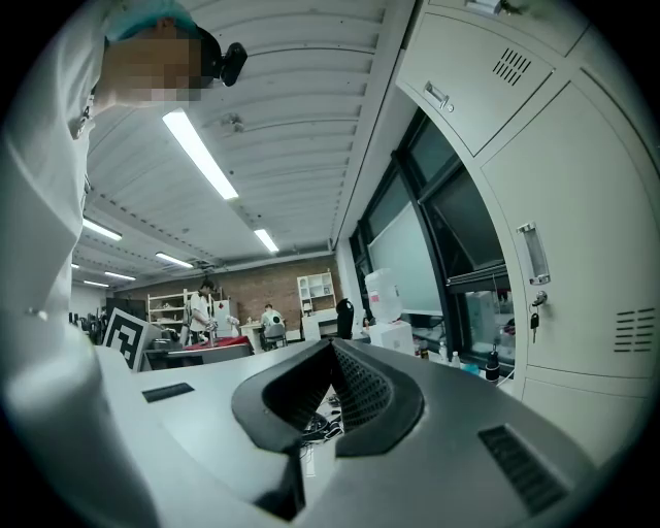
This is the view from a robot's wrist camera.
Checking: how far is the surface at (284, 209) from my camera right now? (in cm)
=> Estimated at 276.0 cm.
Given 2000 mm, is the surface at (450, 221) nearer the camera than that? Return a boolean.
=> true
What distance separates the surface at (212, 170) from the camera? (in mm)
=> The surface at (212, 170) sits about 1182 mm away.
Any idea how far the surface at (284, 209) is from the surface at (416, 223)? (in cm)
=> My estimate is 224.3 cm.
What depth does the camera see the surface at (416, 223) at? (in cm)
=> I'd say 153.0 cm.
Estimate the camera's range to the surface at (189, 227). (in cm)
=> 241.7 cm.
